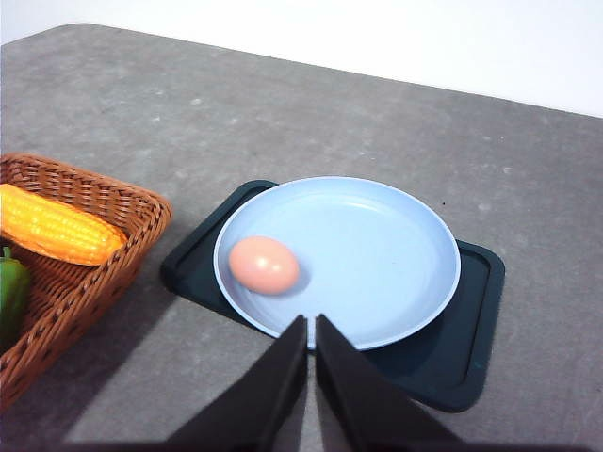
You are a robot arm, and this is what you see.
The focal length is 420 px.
Query: What depth would a depth sensor at the camera report for the spot at 334,280?
[A] 0.700 m
[B] 0.354 m
Result: B
Query: From where this photo was taken, how far away is the spot at 334,415?
[A] 0.020 m
[B] 0.083 m
[C] 0.010 m
[D] 0.041 m
Result: B
Query: How far away does the spot at 581,432 sit from the point where this was shot?
[A] 0.275 m
[B] 0.129 m
Result: A
Query: How far into the scene is the spot at 95,242, counting from the camera?
[A] 0.660 m
[B] 0.163 m
[C] 0.328 m
Result: C
